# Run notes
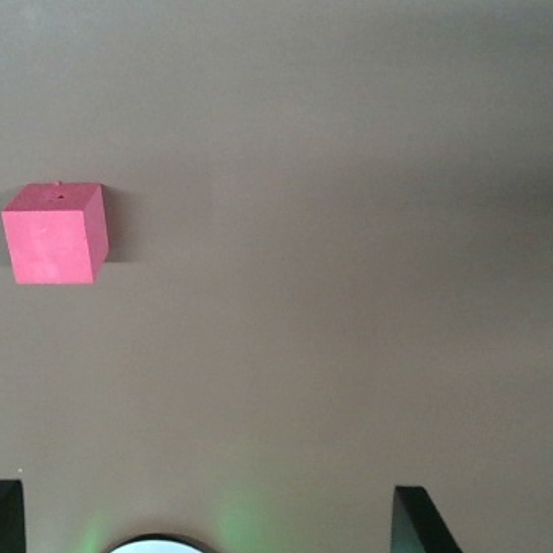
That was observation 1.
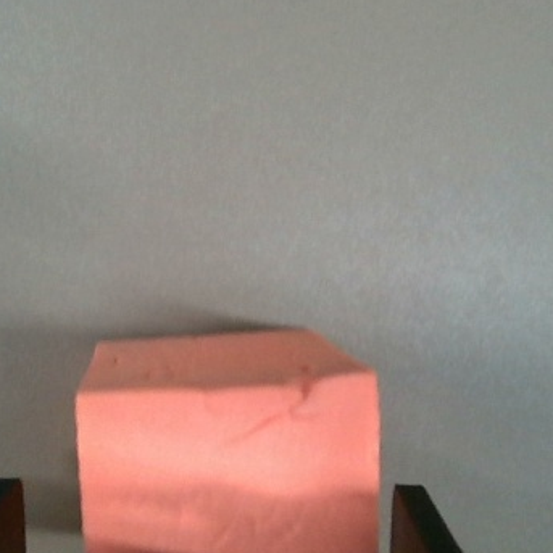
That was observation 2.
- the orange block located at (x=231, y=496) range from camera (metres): 0.127
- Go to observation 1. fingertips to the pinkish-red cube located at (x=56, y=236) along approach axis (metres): 0.297
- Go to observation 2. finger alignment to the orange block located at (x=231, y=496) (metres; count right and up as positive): 0.007, 0.022
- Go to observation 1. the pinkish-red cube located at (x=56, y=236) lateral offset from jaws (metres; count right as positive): -0.129
